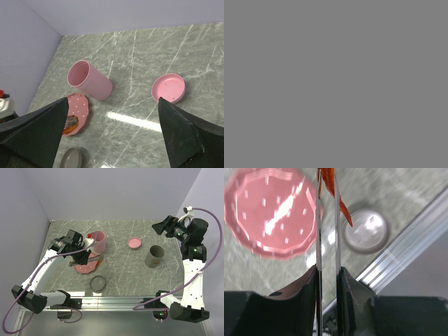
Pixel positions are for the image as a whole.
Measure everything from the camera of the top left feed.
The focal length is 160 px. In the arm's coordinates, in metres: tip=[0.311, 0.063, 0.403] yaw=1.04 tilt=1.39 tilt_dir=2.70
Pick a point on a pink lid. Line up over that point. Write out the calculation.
Pink lid: at (168, 88)
Where the gripper would land: (180, 145)
Error right in the picture: about -0.009 m
Error up in the picture: about 0.184 m
Picture right, in the arm's axes = (cos(yaw), sin(yaw)) = (cos(1.04), sin(1.04)) = (0.506, 0.862)
Picture up, in the arm's axes = (-sin(yaw), cos(yaw)) = (-0.862, 0.506)
Move = error right * picture right + error up * picture up = -0.009 * (0.506, 0.862) + 0.184 * (-0.862, 0.506) = (-0.163, 0.085) m
New position = tip + move = (0.311, 0.063) + (-0.163, 0.085) = (0.148, 0.148) m
Distance to move = sqrt((-0.163)^2 + 0.085^2) = 0.184 m
Lined up before moving (within 0.02 m)? 0.184 >= 0.02, so no
